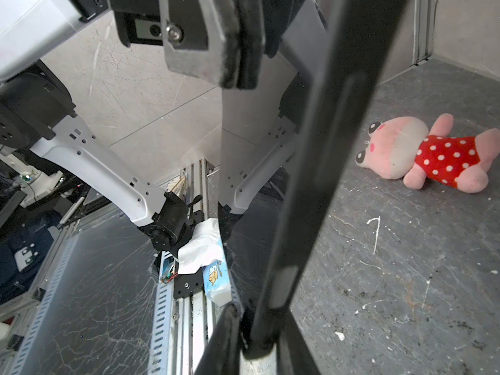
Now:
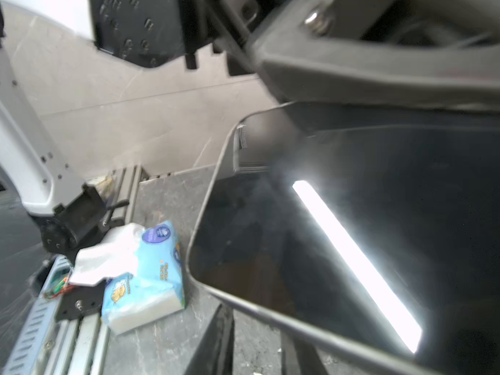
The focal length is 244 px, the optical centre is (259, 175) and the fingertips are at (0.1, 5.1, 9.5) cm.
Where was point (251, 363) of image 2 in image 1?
[332, 324]
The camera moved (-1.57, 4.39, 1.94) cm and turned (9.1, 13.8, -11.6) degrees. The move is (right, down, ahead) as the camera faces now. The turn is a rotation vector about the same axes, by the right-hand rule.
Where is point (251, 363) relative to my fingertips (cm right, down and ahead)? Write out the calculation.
Same point in image 1: (332, 324)
Lens distortion: small
Corrected for the turn = (332, 324) rotated by (-9.1, -13.8, 11.6) degrees = (239, 385)
Disparity in y = 385 - 363 = 22 px
Pixels from centre = 385 - 175 = 210 px
Depth = (focal length · move down - pixels from centre · move ahead) / disparity = (244 · 4.39 - 210 · 1.94) / 22 = (1071.16 - 407.4) / 22 = 663.76 / 22 = 30.2 cm
Right of the camera ≈ -0.9 cm
Down from the camera ≈ 21.8 cm
Offset = (right, down, depth) - fingertips = (-0.9, 21.8, 30.2) - (0.1, 5.1, 9.5) = (-1.0, 16.7, 20.7) cm
Between the fingers? no
